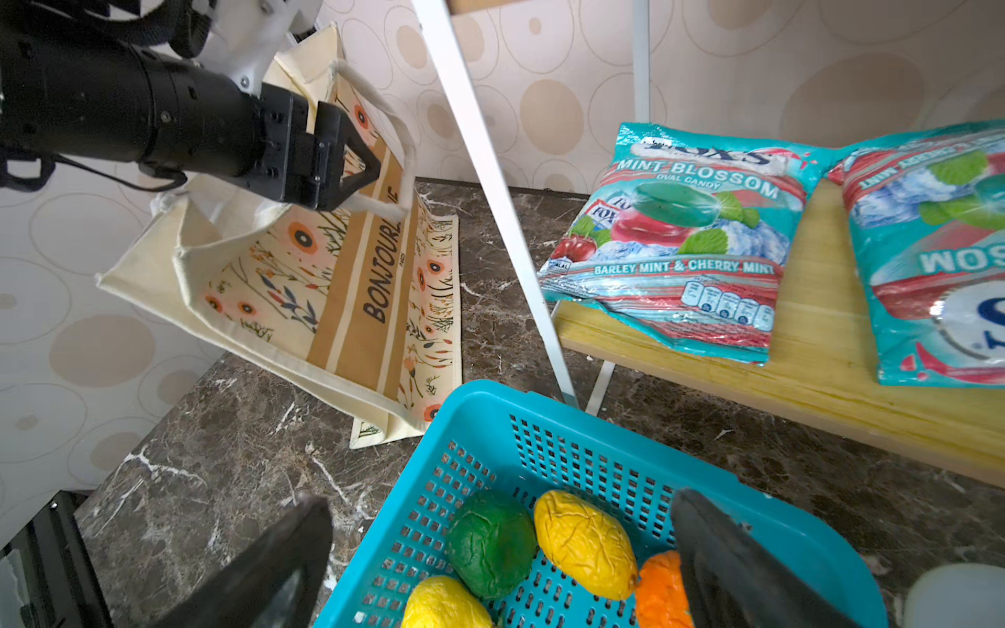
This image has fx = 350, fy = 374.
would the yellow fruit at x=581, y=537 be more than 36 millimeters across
yes
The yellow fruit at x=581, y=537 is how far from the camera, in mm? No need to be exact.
That's 247 millimeters.
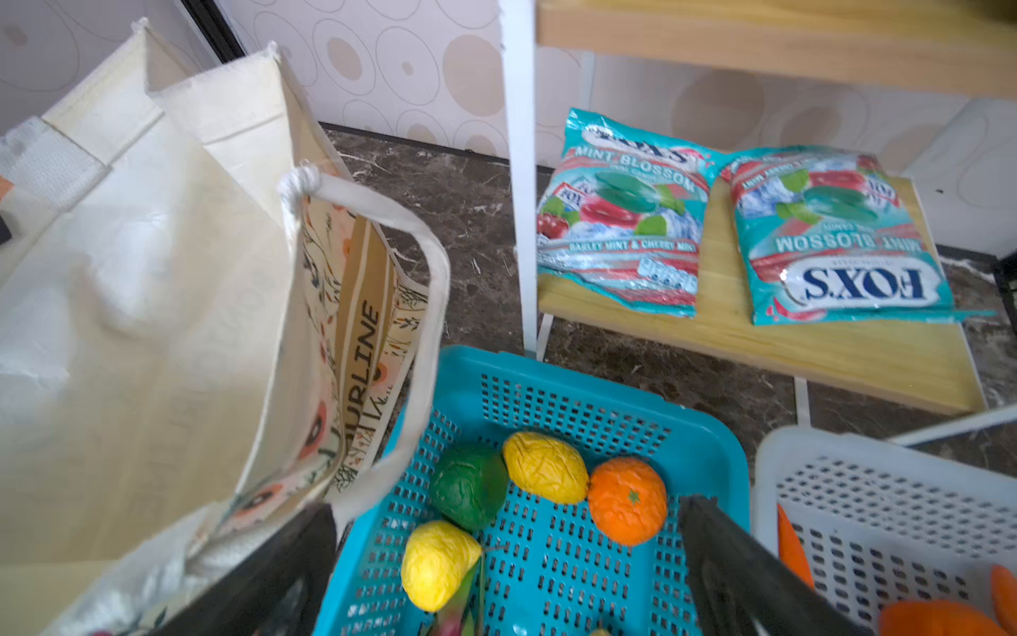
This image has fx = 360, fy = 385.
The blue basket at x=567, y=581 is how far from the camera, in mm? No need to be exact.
That's 313 millimeters.
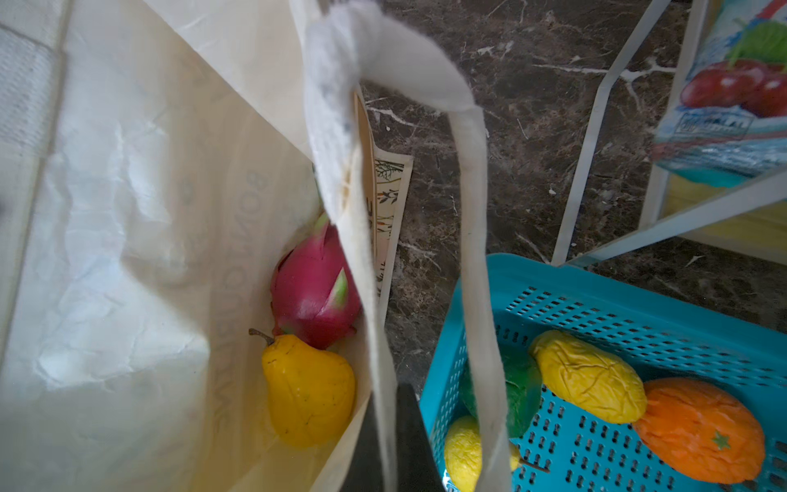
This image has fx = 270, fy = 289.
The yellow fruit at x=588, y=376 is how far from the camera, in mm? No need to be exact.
That's 213 millimeters.
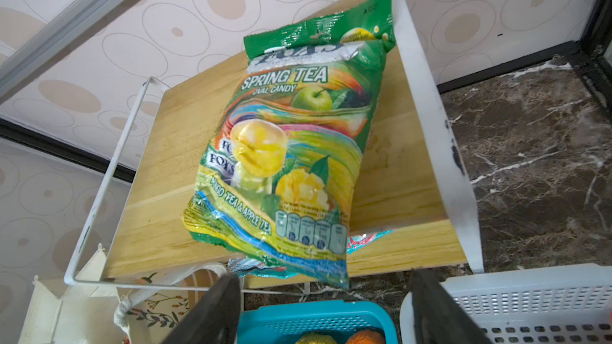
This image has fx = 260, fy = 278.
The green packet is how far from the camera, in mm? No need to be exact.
That's 127 millimeters.
